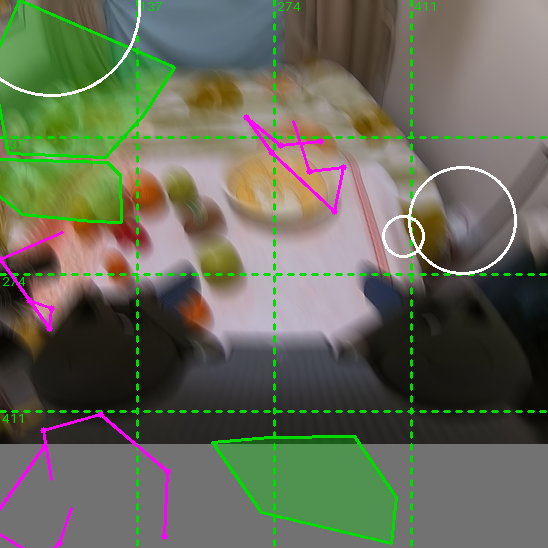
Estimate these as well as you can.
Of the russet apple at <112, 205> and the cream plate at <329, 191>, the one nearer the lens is the russet apple.
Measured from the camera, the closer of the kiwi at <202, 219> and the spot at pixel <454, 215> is the kiwi at <202, 219>.
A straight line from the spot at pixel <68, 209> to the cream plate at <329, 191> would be 20.6 in long.
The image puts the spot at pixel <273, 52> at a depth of 55.0 in.
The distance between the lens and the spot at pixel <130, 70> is 52.7 in.
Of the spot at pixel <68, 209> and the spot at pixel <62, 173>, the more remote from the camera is the spot at pixel <62, 173>.
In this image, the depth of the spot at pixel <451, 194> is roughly 35.2 in.
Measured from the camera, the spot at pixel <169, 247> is 14.4 in away.
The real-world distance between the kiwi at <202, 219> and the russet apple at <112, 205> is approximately 6.2 in.
